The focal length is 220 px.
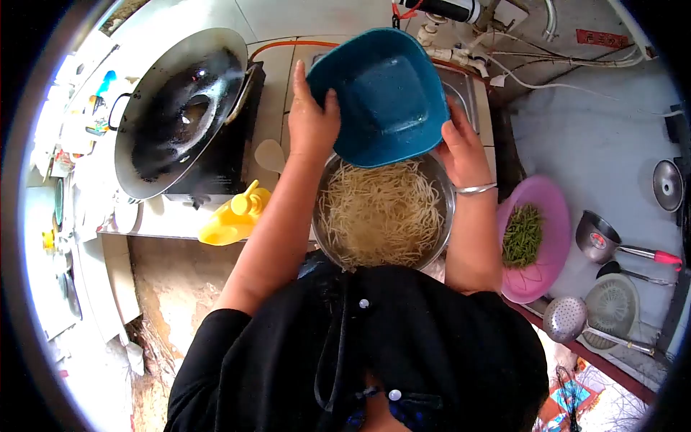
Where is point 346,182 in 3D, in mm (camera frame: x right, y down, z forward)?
(-34, -86, 462)

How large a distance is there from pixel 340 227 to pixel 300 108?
0.266 m

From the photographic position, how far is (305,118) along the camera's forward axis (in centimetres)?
26.0

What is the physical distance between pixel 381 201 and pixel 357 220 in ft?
0.219

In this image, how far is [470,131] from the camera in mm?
251

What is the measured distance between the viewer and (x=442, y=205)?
485mm

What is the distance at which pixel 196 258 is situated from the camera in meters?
1.334

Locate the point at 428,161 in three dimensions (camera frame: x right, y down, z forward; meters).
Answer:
(0.149, -0.140, 0.475)

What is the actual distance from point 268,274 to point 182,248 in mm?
1560

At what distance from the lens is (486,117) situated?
0.539 metres

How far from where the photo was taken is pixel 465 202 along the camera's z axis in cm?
30.4

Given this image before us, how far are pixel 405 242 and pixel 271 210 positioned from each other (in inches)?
12.37

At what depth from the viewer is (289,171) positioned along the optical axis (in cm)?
27.5

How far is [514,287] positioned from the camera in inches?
19.63

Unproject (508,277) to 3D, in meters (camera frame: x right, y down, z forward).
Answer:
(0.435, 0.163, 0.546)

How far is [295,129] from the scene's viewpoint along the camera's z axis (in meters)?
0.275
